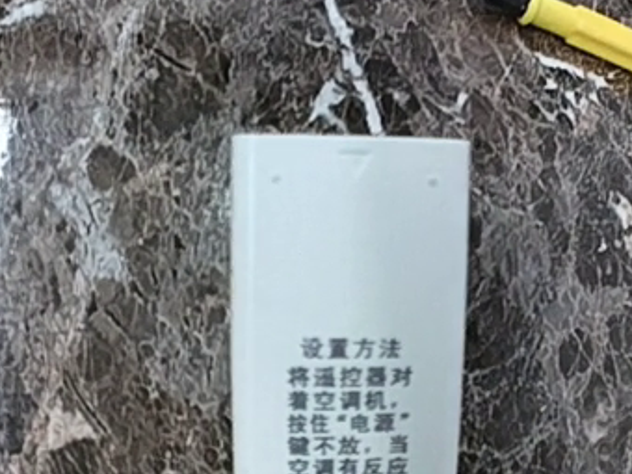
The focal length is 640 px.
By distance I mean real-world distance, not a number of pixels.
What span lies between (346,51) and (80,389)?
158 millimetres

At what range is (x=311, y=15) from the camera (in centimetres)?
24.5

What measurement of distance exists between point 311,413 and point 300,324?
11mm

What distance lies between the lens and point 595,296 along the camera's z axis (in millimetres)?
226

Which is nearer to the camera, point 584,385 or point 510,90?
point 584,385

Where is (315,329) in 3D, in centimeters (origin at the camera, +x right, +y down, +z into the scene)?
(0.0, 1.1, 7.4)

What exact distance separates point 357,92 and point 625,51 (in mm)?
135

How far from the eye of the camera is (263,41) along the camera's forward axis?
235 mm

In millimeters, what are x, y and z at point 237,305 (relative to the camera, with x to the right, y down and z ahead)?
(-9, 8, 75)

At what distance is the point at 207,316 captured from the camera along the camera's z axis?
19.3 centimetres

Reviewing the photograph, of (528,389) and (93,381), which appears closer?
(93,381)

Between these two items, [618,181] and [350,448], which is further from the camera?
[618,181]

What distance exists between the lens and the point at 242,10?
23.9 cm

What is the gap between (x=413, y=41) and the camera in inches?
9.92

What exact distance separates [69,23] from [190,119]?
0.064 meters

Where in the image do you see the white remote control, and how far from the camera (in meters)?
[346, 391], 0.074 meters

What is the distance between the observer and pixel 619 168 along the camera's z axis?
25.2 centimetres

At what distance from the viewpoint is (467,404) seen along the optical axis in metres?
0.199
